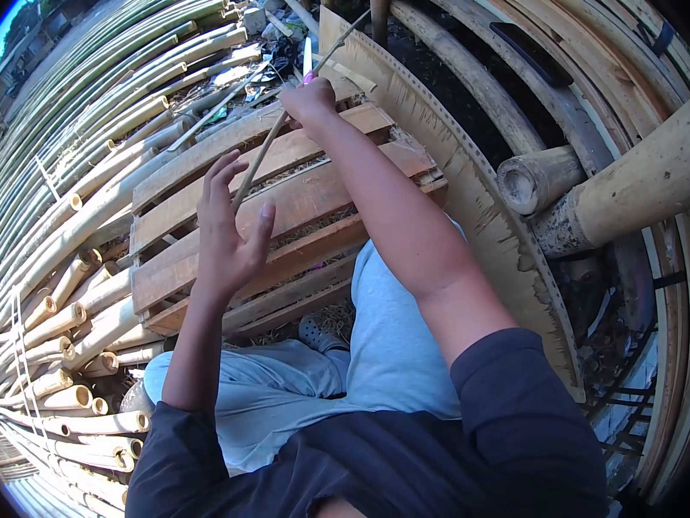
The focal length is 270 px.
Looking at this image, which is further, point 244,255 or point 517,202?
point 517,202

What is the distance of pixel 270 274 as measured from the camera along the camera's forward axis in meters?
0.41

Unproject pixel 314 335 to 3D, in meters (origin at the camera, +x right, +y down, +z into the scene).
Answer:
(-0.080, 0.204, 0.685)

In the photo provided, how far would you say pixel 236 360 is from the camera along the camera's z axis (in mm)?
482

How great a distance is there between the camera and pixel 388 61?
0.46m

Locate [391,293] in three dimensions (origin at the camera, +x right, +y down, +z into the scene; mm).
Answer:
(62, 45, 344)

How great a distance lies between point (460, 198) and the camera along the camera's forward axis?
472mm

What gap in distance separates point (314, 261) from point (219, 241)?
0.20 meters

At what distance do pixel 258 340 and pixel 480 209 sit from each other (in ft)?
2.18

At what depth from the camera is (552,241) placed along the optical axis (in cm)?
29.8

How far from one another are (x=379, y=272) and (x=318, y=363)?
0.31 metres

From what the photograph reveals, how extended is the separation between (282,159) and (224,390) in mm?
446

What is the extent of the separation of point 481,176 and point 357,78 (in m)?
0.32

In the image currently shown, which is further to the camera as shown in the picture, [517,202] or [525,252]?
[525,252]

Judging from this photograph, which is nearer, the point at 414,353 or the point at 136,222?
the point at 414,353

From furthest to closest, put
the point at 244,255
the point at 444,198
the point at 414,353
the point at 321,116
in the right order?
the point at 444,198, the point at 414,353, the point at 321,116, the point at 244,255

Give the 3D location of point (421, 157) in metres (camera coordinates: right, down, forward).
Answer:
(0.123, -0.162, 0.391)

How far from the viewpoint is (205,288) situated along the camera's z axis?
263 millimetres

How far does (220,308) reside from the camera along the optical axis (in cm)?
27.7

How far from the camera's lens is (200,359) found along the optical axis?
276mm

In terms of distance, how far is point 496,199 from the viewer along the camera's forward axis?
0.38 m

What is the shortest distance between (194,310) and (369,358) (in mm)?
260

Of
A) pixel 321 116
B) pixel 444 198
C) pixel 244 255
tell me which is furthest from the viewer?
pixel 444 198
